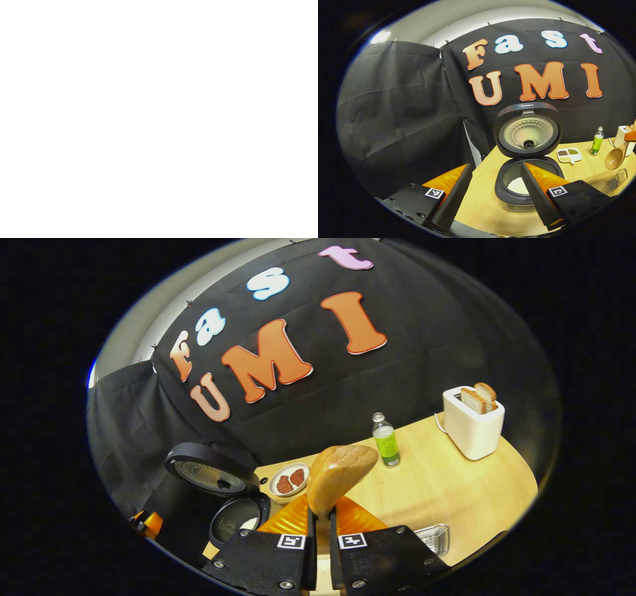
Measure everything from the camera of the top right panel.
(1) From where this photo was taken, how far away is point <439, 71>?
Solution: About 972 mm from the camera.
(2) From where this photo was taken, how far away is the rice cooker at pixel <512, 195>?
Solution: About 214 mm from the camera.
(3) From where this photo was taken, how far away is the sectioned dish at pixel <570, 155>?
Solution: About 407 mm from the camera.
(4) From where this photo was taken, how far away is point <484, 131>?
Solution: About 1143 mm from the camera.
(5) From where this photo was taken, how far away is point <542, 186>?
Solution: About 67 mm from the camera.
(6) From where this photo was taken, how far away is point <543, 130>?
Solution: About 279 mm from the camera.
